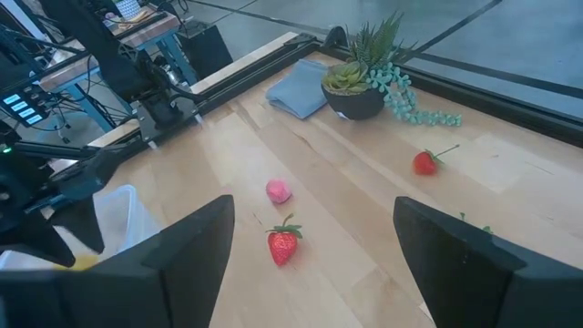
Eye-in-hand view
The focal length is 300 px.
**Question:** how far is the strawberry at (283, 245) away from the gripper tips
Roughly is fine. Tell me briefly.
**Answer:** The straight-line distance between the gripper tips and the strawberry at (283, 245) is 9 inches.

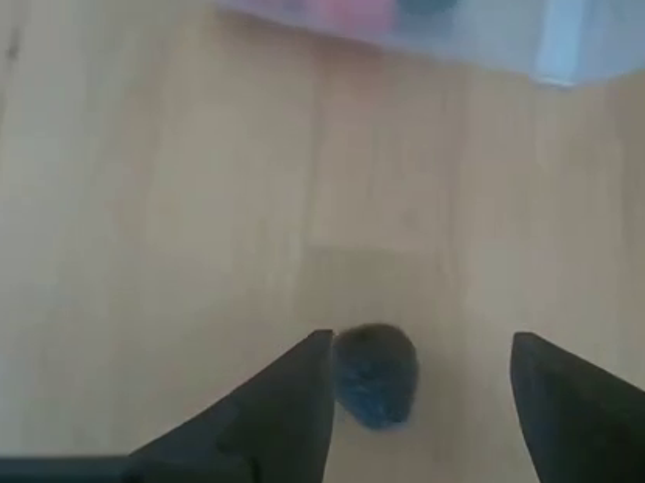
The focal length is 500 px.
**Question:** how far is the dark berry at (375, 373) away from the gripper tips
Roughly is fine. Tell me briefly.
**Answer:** The straight-line distance between the gripper tips and the dark berry at (375, 373) is 1 inch.

